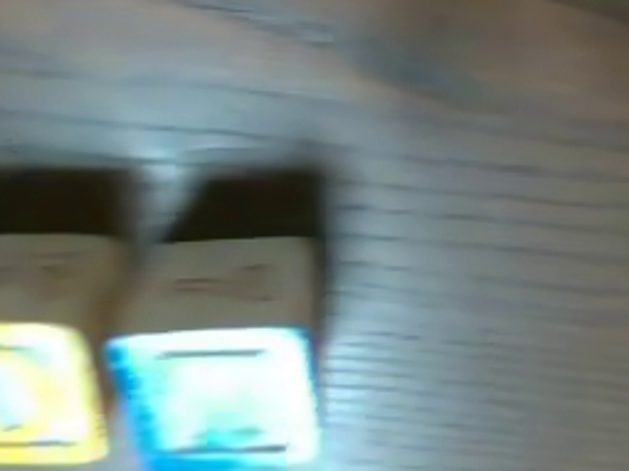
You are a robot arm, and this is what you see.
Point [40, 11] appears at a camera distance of 13.4 centimetres.
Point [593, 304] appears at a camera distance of 15.3 centimetres.
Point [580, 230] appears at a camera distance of 14.6 centimetres.
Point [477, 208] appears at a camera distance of 14.5 centimetres.
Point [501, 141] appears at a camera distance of 13.9 centimetres.
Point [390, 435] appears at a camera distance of 17.2 centimetres.
